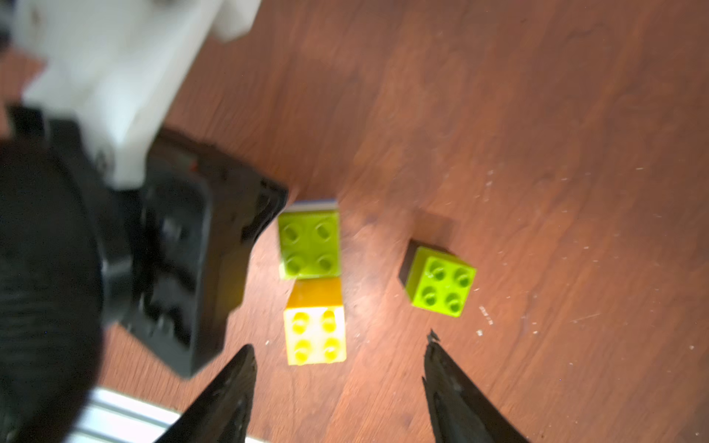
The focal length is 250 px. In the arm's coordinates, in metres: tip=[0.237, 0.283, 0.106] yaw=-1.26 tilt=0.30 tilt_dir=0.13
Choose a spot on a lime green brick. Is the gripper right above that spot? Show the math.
Lime green brick: pixel (308, 231)
Going straight down, the gripper lands at: (345, 311)
Gap right in the image: about -0.019 m
Gap up in the image: about 0.039 m
Image right, in the arm's axes = (cos(yaw), sin(yaw)) = (cos(-1.26), sin(-1.26)) = (0.306, -0.952)
Image up, in the arm's axes = (-sin(yaw), cos(yaw)) = (0.952, 0.306)
Move = gap right * image right + gap up * image up = -0.019 * (0.306, -0.952) + 0.039 * (0.952, 0.306) = (0.031, 0.030) m
New position = tip + move = (0.237, 0.283) + (0.031, 0.030) = (0.268, 0.313) m
Distance to move = sqrt(0.031^2 + 0.030^2) = 0.043 m
Lined up (within 0.02 m)? 0.043 >= 0.02, so no
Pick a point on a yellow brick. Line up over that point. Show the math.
Yellow brick: pixel (314, 314)
Going straight down, the gripper lands at: (345, 311)
Gap right in the image: about -0.016 m
Gap up in the image: about -0.001 m
Image right, in the arm's axes = (cos(yaw), sin(yaw)) = (cos(-1.26), sin(-1.26)) = (0.306, -0.952)
Image up, in the arm's axes = (-sin(yaw), cos(yaw)) = (0.952, 0.306)
Move = gap right * image right + gap up * image up = -0.016 * (0.306, -0.952) + (-0.001) * (0.952, 0.306) = (-0.006, 0.015) m
New position = tip + move = (0.237, 0.283) + (-0.006, 0.015) = (0.231, 0.298) m
Distance to move = sqrt((-0.006)^2 + 0.015^2) = 0.016 m
Lined up to begin with (within 0.02 m)? 0.016 < 0.02, so yes
